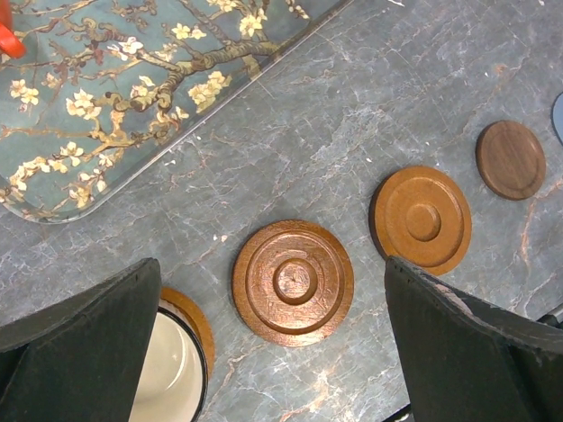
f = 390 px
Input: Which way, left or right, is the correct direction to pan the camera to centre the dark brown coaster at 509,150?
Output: right
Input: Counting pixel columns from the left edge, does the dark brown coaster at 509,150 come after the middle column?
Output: yes
